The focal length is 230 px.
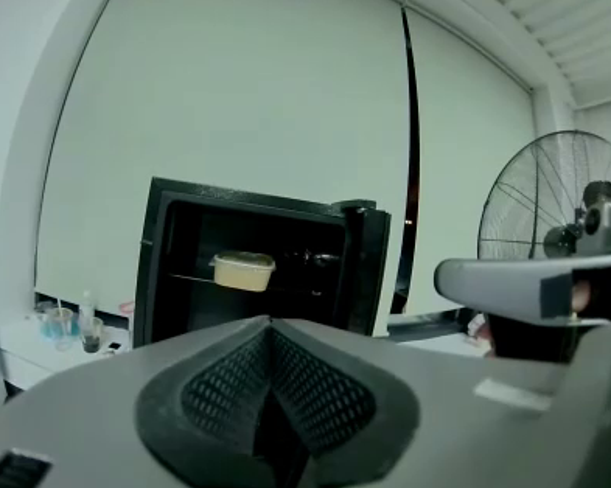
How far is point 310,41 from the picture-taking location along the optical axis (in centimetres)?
89.8

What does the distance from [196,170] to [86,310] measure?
74.8 centimetres

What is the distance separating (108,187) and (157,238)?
0.71 metres

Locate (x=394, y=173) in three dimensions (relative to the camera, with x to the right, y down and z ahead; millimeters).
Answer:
(445, -336, 1116)

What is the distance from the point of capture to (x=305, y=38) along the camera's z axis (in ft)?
2.92

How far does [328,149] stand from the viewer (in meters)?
0.99

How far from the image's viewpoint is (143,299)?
0.34 metres

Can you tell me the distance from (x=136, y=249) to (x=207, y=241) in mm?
450

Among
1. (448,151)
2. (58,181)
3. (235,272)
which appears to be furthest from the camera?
(448,151)

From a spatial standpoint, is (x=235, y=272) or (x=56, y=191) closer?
(x=235, y=272)

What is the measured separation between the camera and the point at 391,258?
1168mm

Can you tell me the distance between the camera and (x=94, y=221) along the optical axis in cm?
72.1

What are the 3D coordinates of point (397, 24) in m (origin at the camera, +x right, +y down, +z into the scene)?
(0.636, -1.300, 1.051)

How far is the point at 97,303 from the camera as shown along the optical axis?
2.520 ft

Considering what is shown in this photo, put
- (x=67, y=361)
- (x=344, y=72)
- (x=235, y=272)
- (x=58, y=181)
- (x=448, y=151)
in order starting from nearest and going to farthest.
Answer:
(x=235, y=272), (x=67, y=361), (x=58, y=181), (x=344, y=72), (x=448, y=151)

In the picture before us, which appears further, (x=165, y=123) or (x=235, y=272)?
(x=165, y=123)

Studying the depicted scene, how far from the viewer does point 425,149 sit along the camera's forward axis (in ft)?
3.81

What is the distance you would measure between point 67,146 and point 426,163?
1747 millimetres

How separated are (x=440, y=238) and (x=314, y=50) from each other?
46.34 inches

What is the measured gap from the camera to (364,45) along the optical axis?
3.259 ft

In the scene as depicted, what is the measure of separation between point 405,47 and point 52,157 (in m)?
1.96

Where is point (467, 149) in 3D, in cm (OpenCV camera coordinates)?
(102.5, -53.6, 128.2)

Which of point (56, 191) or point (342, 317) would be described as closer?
point (342, 317)
